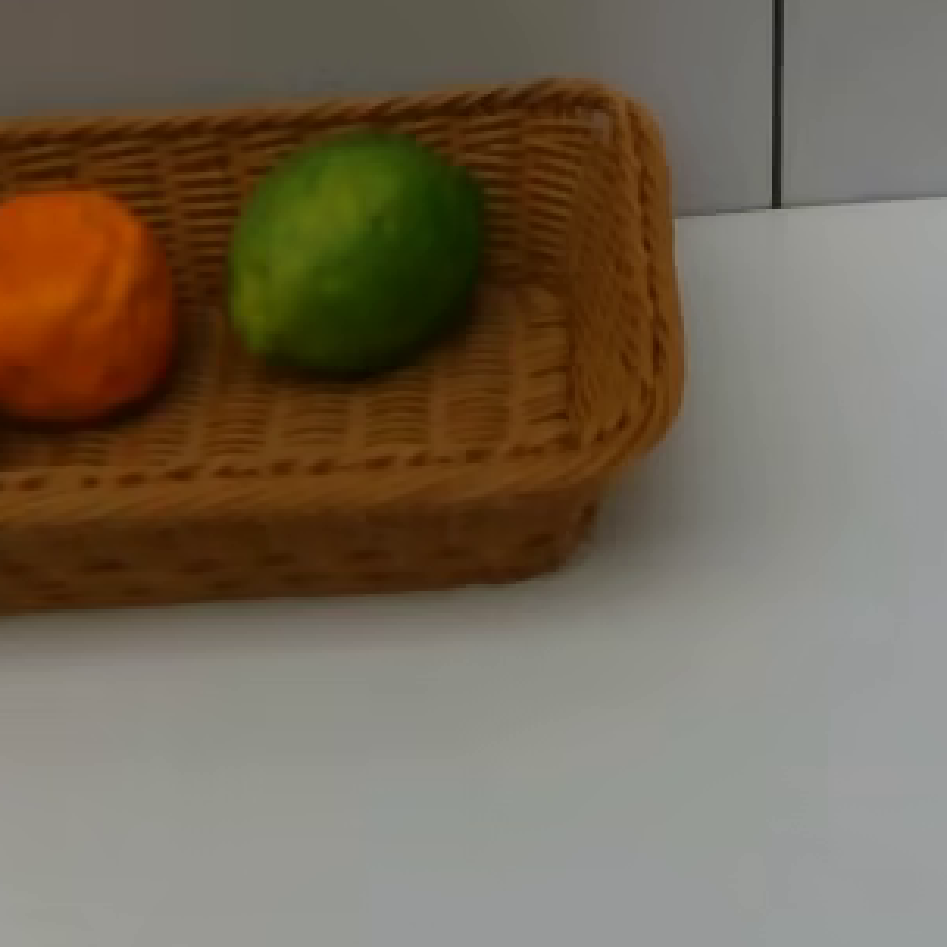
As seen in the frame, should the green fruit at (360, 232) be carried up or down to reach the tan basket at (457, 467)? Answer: down
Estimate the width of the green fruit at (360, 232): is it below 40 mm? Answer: no
